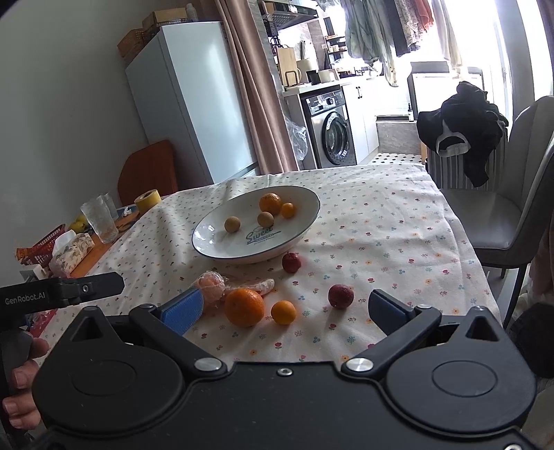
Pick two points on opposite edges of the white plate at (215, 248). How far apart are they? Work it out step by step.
Actual span ≈ 19.6 cm
Opposite edges: (193, 247), (320, 205)
Span in the image = √((320 − 193)² + (247 − 205)²) = 134 px
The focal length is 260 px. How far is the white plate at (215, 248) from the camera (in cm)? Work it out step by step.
Distance = focal length × actual span / span in the image = 260 × 19.6 / 134 = 38.0 cm
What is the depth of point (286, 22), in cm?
177.7
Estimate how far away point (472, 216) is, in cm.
75.1
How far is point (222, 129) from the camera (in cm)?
118.7
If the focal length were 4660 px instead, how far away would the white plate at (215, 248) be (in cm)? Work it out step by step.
Distance = focal length × actual span / span in the image = 4660 × 19.6 / 134 = 681.6 cm
